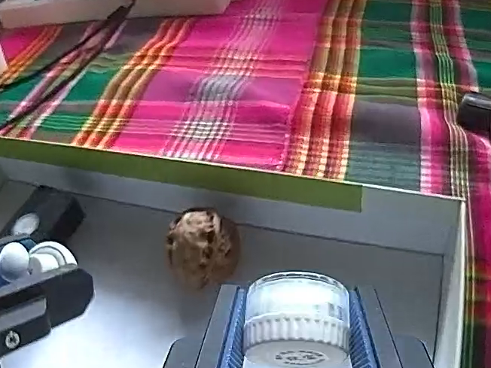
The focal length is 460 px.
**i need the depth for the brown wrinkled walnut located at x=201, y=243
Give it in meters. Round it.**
0.16

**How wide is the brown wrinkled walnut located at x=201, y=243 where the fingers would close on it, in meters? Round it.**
0.03

